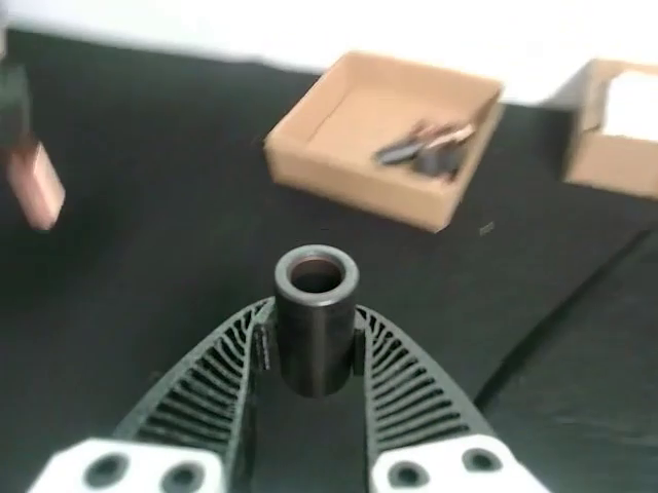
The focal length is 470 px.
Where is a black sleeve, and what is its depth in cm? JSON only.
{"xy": [316, 309], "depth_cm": 10.3}
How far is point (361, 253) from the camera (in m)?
0.348
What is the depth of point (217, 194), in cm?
40.8
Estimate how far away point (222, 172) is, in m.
0.428
